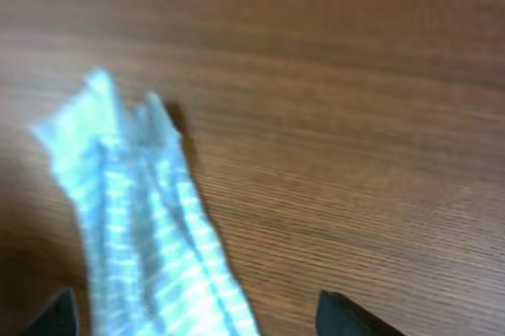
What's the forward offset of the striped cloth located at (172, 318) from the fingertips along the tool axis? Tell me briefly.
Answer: 7.9 centimetres along the approach axis.
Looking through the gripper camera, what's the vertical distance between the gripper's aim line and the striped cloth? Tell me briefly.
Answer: Move 8.8 centimetres down.
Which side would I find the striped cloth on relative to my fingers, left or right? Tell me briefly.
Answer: Left, as far as I can tell.
